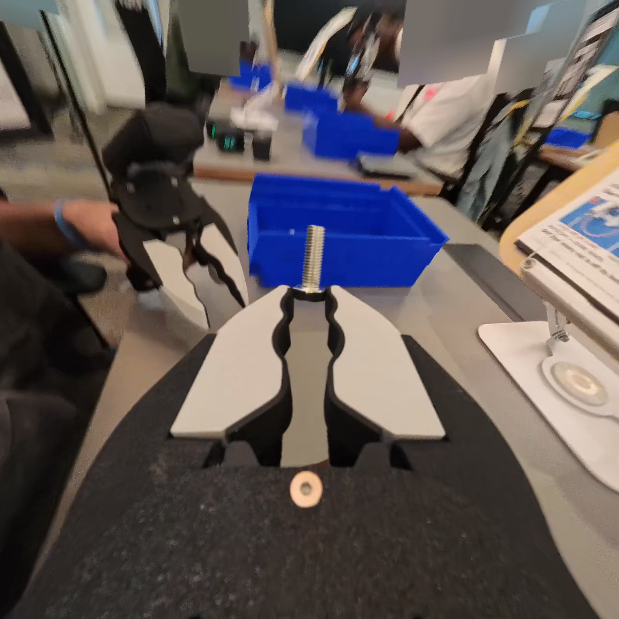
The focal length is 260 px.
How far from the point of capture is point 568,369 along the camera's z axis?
0.354 meters

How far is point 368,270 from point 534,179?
358.8cm

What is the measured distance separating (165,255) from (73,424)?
209mm

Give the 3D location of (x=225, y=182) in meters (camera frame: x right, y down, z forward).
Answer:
(-0.228, -0.343, 0.701)

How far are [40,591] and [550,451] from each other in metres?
0.401

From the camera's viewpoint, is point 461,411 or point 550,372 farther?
point 550,372

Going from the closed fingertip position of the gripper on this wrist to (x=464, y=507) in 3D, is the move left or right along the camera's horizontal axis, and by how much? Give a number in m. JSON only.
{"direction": "right", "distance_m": 0.029}

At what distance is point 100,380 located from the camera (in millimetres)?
330

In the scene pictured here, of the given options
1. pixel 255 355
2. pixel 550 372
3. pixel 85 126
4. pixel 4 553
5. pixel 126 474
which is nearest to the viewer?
pixel 126 474

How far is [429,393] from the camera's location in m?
0.073

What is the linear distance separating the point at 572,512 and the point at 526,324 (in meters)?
0.271

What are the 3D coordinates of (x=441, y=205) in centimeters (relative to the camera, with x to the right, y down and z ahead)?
(39.4, -31.0, 77.8)

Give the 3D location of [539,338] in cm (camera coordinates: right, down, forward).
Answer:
(35.9, 4.5, 40.5)

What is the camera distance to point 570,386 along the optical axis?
1.093 feet

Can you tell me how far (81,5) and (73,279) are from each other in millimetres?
5261

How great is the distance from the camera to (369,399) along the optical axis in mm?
71

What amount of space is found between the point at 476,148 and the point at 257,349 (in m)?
1.528

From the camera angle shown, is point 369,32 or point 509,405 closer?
point 509,405

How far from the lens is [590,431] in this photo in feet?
0.983

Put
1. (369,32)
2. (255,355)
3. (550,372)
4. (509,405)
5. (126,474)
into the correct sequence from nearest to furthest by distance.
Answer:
1. (126,474)
2. (255,355)
3. (509,405)
4. (550,372)
5. (369,32)

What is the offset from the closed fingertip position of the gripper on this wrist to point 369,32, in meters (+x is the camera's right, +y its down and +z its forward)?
(0.236, -1.081, 0.880)

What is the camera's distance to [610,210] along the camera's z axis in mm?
269

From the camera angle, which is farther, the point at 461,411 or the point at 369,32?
the point at 369,32

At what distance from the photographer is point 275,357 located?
0.084m

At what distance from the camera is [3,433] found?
0.225 m

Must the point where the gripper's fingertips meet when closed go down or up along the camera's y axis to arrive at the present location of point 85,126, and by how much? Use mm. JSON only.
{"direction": "up", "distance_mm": 1036}

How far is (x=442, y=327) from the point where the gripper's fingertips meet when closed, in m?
0.330
